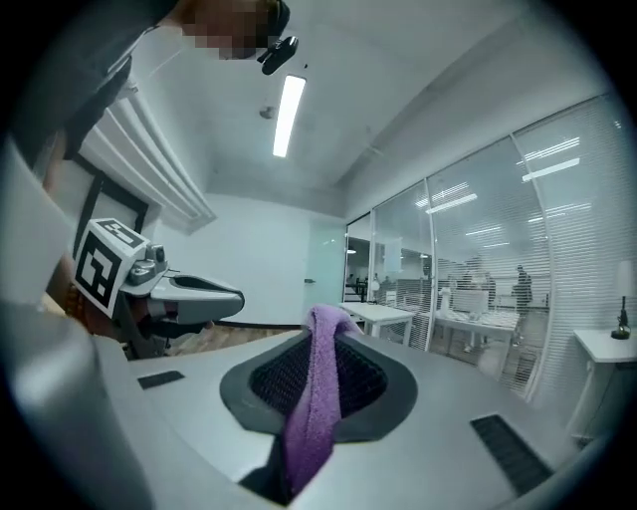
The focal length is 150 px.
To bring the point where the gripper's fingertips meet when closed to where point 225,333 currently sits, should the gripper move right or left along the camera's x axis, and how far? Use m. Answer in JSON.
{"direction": "left", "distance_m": 1.420}

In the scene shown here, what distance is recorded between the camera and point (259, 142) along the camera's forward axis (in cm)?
203.9

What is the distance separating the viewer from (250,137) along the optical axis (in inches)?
75.52

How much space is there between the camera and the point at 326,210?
9.833 ft

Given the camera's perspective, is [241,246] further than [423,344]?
Yes

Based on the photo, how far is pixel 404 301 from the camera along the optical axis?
1.662m

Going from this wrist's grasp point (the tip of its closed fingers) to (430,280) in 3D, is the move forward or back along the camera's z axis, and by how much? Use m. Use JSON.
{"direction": "forward", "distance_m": 1.277}

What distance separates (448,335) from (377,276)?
4.030ft

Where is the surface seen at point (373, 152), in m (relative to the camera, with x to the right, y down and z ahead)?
(0.878, -1.729, 2.198)

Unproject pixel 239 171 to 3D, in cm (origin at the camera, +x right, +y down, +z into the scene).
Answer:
(-161.3, -162.9, 252.3)

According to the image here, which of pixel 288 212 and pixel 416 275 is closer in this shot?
pixel 416 275

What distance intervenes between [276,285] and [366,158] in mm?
2733

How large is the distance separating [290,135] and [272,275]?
6.845ft

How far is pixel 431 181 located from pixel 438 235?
623 mm

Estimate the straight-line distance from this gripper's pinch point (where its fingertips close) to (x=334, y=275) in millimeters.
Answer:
2786

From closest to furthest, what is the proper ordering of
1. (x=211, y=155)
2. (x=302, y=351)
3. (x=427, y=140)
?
(x=302, y=351) < (x=427, y=140) < (x=211, y=155)

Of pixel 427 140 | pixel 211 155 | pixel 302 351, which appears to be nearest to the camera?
pixel 302 351

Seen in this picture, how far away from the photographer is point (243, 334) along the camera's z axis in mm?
1961

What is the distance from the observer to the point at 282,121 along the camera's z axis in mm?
1303

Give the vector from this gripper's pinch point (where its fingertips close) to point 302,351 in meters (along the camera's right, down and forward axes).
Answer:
(-0.005, 0.007, -0.022)

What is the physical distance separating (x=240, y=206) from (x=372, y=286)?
264.4 centimetres

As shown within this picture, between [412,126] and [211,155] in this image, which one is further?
[211,155]

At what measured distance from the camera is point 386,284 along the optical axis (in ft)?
6.518

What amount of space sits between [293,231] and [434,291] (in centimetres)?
233.0

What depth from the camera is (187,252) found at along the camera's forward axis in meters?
2.085

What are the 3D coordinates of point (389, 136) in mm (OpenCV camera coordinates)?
(1035, -1803, 1844)

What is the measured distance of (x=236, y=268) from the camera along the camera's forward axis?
2333mm
